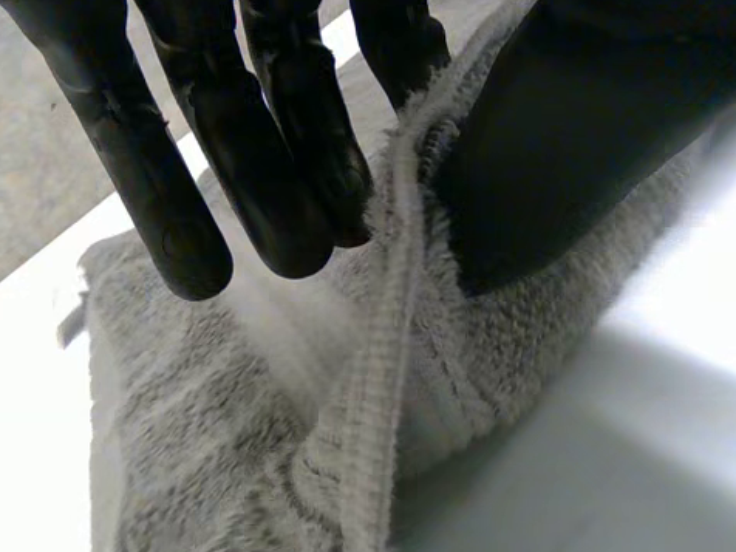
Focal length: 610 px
### Which object has the greater depth, the spot at (85, 192) or the spot at (16, 300)?
The spot at (85, 192).

### Find the distance between the spot at (31, 245) and the camera.
24.2 inches.

### Estimate the camera's range to the spot at (57, 118).
23.7 inches.

### So how far away from us is the spot at (22, 170) in this picture?
23.6 inches.

